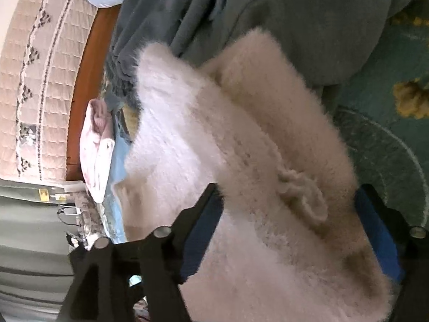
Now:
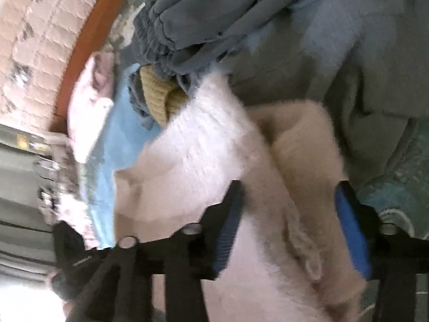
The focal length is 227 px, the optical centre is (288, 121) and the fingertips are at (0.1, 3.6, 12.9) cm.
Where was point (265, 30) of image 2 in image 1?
[192, 47]
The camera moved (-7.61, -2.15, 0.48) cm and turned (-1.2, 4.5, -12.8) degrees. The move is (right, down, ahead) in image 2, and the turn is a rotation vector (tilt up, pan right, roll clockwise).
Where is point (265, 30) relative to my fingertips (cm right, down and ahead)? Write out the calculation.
Match in image 1: (192, 47)
Lens distortion: too large to triangulate
Estimated depth: about 19.7 cm
Right of the camera: about -2.1 cm
Down from the camera: about -8.4 cm
From the fingertips = (right, down, depth) - fingertips = (-2.1, -8.4, 19.7) - (0.1, 3.6, 12.9) = (-2.2, -12.0, 6.8) cm
Would closing now pinch that exact spot? no
